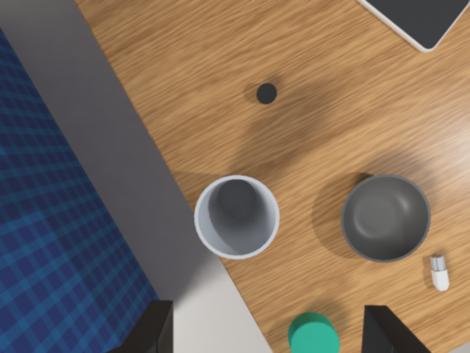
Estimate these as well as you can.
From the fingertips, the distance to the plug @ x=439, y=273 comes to 36.9 cm.
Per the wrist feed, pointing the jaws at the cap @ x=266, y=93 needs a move up.
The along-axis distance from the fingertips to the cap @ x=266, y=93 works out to 29.2 cm.
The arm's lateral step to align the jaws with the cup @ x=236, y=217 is 1.3 cm to the left.
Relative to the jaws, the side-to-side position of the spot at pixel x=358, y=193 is 12.1 cm to the right.
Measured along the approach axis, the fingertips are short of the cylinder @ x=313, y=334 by 26.8 cm.
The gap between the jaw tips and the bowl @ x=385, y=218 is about 33.6 cm.
